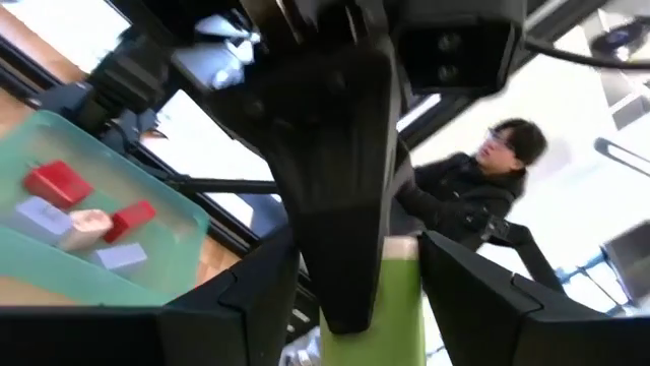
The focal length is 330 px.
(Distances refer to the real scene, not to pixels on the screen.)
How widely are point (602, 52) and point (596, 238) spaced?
64.41 inches

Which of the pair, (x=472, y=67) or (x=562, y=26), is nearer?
(x=472, y=67)

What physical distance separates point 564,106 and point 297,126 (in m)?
3.391

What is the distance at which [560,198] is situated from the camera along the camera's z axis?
9.643 ft

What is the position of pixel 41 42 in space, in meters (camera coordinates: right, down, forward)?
(-0.497, -0.250, 0.564)

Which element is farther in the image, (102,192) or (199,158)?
(199,158)

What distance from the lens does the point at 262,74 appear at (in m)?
0.097

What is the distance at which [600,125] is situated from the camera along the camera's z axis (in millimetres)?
2755

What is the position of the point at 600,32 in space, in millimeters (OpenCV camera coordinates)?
(2150, -1217, 2568)

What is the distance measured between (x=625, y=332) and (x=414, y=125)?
1.722ft

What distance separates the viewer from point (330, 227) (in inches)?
3.79

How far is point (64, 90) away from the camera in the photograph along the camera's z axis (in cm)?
51.0

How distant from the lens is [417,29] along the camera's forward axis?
0.427 feet

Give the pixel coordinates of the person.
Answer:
(477, 183)

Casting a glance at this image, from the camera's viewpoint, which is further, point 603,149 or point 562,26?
point 603,149

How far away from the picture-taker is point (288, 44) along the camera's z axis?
0.320ft

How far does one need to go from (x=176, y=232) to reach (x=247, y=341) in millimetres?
536

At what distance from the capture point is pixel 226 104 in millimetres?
100
